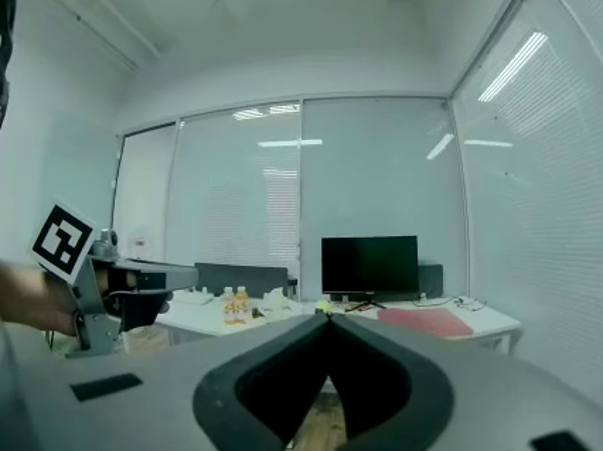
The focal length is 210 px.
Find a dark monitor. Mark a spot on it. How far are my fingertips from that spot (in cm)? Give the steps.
Where the fingertips would meet: at (312, 314), depth ≈ 10.7 cm
Dark monitor: at (370, 267), depth ≈ 131.9 cm
Forward = object depth − fingertip depth = 131.9 − 10.7 = 121.2 cm
Right of the fingertips ≈ 28.8 cm
Down from the fingertips ≈ 29.0 cm
Straight-line distance = √(forward² + right² + down²) = √(121.2² + 28.8² + 29.0²) = 127.9 cm
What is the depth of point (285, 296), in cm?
142.3
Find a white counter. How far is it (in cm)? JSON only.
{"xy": [498, 327], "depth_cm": 81.1}
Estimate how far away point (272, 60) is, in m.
1.784
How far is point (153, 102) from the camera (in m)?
1.930
